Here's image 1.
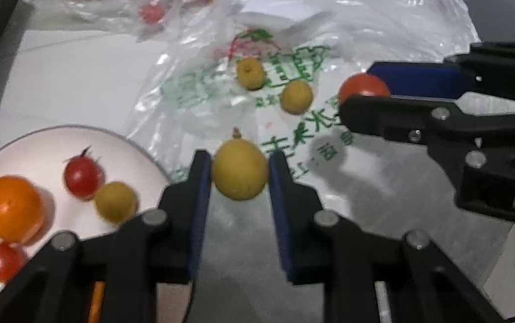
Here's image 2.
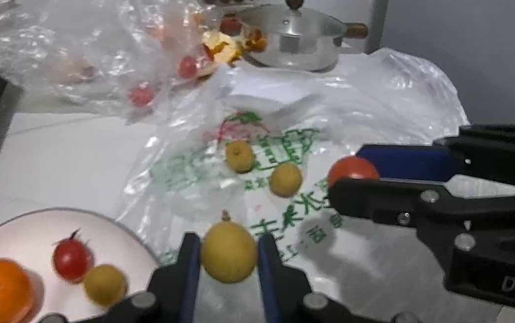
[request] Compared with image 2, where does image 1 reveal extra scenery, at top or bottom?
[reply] bottom
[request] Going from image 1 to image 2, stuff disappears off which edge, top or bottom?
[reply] bottom
